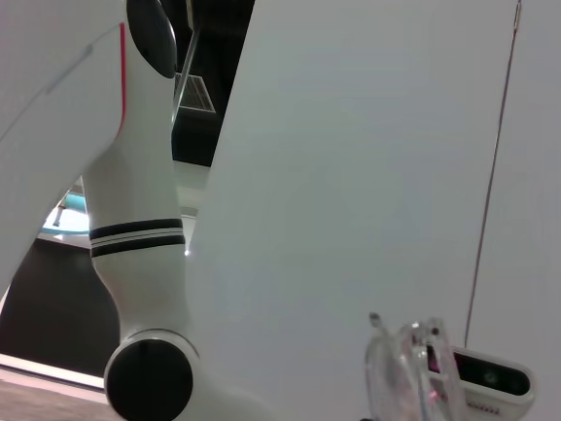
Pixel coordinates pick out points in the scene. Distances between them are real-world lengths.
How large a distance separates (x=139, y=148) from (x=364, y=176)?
0.42 metres

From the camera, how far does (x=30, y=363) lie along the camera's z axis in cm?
526.8

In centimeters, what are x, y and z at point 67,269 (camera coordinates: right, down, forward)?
(-192.5, 53.8, 536.6)

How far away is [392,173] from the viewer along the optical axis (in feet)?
2.58

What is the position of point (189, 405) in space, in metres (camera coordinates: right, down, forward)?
(-0.062, 0.133, 0.400)

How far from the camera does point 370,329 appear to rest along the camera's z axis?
29.43 inches

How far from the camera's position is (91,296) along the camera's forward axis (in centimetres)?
528.8

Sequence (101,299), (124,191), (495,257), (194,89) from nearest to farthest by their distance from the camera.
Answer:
1. (124,191)
2. (495,257)
3. (194,89)
4. (101,299)

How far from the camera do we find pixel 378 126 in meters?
0.81

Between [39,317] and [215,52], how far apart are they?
9.935 feet

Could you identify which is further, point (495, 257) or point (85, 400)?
point (85, 400)

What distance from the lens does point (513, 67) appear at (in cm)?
80.5

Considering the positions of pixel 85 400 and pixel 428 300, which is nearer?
pixel 428 300

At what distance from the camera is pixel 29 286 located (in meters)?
5.39

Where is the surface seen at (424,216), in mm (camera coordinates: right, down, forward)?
(186, 8, 762)

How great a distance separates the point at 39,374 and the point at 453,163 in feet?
17.97

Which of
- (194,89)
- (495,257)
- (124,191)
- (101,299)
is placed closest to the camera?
(124,191)

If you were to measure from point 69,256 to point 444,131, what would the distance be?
16.716ft

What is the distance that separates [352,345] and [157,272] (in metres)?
0.39

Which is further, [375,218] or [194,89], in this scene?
[194,89]

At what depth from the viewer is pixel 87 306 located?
5.28m

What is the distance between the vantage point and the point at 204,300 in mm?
797

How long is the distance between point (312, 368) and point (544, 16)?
0.57 meters
